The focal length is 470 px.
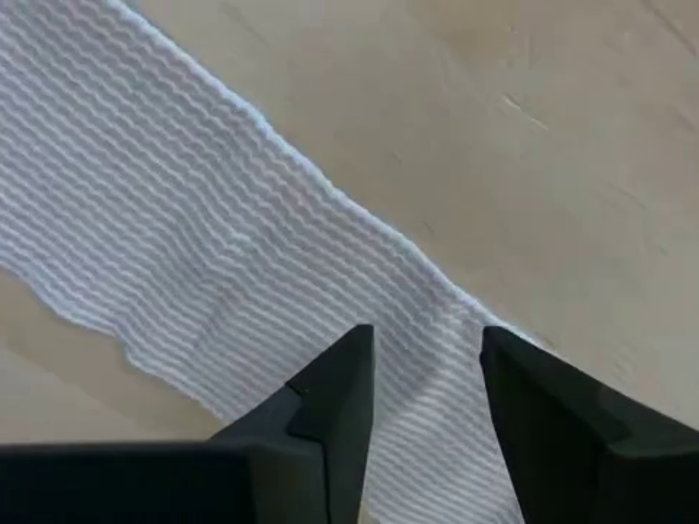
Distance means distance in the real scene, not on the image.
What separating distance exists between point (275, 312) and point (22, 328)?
0.071 metres

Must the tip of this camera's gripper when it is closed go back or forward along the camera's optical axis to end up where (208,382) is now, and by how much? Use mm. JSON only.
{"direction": "forward", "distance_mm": 27}

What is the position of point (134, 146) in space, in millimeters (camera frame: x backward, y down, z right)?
(-113, -27, -50)

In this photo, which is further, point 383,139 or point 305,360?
point 305,360

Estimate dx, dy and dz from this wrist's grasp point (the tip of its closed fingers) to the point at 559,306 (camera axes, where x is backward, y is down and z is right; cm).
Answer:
(-0.9, -0.8, 3.5)

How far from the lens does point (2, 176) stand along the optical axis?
11.9cm

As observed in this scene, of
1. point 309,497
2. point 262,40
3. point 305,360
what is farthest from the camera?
point 305,360

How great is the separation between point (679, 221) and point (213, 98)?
0.367 ft

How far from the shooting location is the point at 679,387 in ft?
0.399

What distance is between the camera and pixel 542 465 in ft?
0.240

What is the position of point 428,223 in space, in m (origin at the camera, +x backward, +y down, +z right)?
(-0.113, -0.009, 0.019)

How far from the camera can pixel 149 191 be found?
11.7 cm

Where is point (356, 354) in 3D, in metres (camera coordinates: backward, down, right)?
(-0.089, 0.017, 0.001)

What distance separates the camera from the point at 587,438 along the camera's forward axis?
5.9 centimetres

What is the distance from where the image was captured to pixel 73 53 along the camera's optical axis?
0.107 metres

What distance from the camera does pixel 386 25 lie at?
0.323ft

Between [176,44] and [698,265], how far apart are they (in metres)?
0.132

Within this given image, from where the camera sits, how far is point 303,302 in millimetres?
123

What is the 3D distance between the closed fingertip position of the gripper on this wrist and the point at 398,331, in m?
0.017

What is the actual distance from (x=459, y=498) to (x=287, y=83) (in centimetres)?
12.7

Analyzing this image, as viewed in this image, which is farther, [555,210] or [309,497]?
[555,210]

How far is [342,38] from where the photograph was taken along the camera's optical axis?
3.95 inches

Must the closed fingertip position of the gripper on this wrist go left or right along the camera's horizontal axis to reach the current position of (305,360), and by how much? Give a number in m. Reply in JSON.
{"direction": "left", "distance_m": 0.031}

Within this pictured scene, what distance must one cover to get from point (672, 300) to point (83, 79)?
0.150m

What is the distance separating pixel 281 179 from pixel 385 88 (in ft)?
0.102

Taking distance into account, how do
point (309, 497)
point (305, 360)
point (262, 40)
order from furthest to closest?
point (305, 360) → point (262, 40) → point (309, 497)
